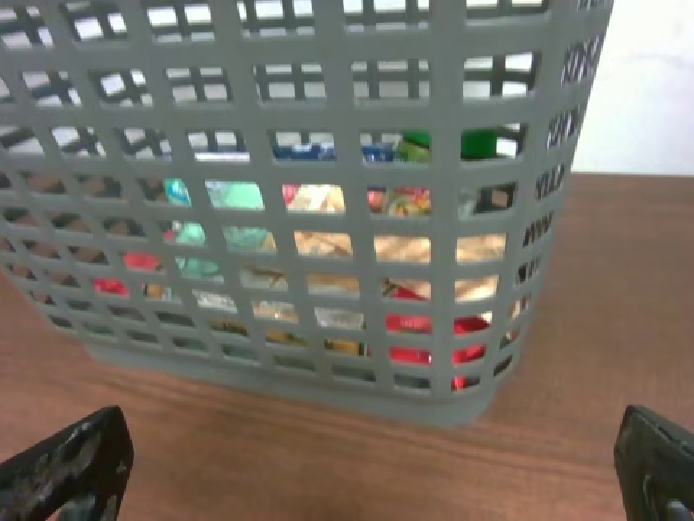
Prompt: depth check: pixel 360,132 vs pixel 281,375, which is farther
Response: Pixel 281,375.

Prompt: I need the actual distance from pixel 281,375 to pixel 360,132, not the on-screen one. Report lengths in millimeters.
Response: 184 mm.

Prompt: Which sits closer to the camera, pixel 100,482 or pixel 58,269, in this frame?
Response: Pixel 100,482.

Prompt: What's the distance to pixel 589,246 from the camera position (millimeters)?
Response: 423 mm.

